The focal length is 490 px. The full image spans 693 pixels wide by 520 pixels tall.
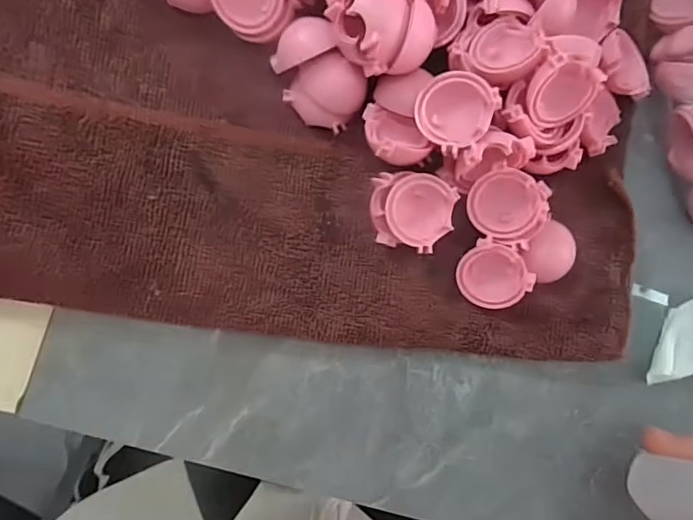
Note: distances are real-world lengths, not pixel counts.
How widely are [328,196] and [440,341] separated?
0.082 m

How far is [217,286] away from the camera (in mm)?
210

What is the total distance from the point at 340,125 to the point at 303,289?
7.3 cm

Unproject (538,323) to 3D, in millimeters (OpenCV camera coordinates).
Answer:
(88, 29, 218)

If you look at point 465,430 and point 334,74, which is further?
point 465,430

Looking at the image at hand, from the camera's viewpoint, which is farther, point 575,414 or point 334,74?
point 575,414

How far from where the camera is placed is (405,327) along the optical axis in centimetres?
21.5

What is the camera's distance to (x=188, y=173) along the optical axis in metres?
0.207

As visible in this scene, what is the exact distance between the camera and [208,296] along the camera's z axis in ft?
0.684

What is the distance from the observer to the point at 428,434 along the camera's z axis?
226 mm

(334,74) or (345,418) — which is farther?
(345,418)

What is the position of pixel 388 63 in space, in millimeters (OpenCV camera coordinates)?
(16, -75, 185)

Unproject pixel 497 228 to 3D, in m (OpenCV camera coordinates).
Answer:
(0.065, -0.014, 0.204)

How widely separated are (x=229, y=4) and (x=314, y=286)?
11.9cm

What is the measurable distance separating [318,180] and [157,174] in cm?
6.7

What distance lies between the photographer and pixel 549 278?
0.713ft

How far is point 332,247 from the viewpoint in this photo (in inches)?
8.45

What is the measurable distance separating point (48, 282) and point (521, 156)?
19.5 centimetres

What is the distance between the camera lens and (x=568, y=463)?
229 mm

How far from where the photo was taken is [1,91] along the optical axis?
20.2cm

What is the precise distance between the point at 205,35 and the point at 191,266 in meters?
0.099
